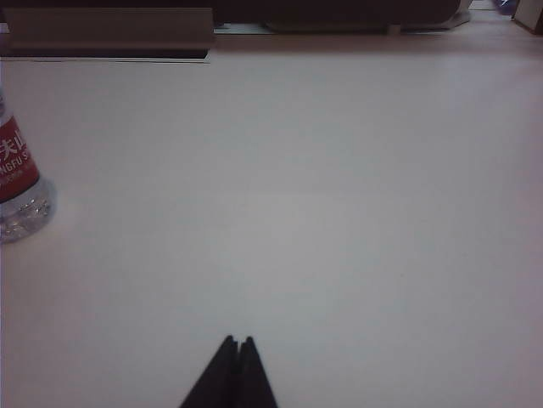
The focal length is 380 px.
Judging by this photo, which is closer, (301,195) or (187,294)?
(187,294)

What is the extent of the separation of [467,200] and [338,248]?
0.12 metres

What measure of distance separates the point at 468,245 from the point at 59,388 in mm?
263

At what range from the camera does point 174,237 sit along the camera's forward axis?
280mm

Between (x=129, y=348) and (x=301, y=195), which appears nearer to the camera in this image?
(x=129, y=348)

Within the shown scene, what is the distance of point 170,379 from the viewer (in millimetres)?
197

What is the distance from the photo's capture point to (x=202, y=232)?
0.28m

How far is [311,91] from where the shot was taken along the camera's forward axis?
1.604 ft

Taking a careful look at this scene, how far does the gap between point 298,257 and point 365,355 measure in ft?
0.26

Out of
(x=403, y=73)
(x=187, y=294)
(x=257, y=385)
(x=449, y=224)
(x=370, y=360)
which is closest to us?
(x=257, y=385)

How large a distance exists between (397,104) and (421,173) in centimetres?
14.5

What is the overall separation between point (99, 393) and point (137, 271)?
0.08m

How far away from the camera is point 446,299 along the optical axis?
23.5 cm

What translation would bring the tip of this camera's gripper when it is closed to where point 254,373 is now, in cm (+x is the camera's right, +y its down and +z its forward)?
(0.4, 0.0, -1.2)

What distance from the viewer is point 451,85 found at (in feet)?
1.63

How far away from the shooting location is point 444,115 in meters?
0.43

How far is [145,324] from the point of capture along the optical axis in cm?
22.3

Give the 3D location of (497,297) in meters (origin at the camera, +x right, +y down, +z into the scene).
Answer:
(0.134, 0.057, 0.236)

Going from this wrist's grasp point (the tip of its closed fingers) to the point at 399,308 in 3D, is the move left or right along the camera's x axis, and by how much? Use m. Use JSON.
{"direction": "right", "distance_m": 0.082}

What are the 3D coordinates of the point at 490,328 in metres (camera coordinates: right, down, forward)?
(0.121, 0.071, 0.218)

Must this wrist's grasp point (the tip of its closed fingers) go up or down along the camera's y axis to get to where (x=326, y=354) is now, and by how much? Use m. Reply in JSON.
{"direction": "down", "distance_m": 0.044}

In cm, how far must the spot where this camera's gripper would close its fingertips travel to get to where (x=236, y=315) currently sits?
13.5

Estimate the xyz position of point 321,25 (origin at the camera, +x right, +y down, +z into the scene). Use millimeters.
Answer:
(80, -316, 690)

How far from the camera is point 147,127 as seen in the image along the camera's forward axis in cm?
41.8

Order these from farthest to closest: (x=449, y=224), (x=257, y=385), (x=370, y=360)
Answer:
(x=449, y=224) → (x=370, y=360) → (x=257, y=385)

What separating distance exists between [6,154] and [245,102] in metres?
0.28

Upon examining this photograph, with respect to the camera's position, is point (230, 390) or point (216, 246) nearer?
point (230, 390)
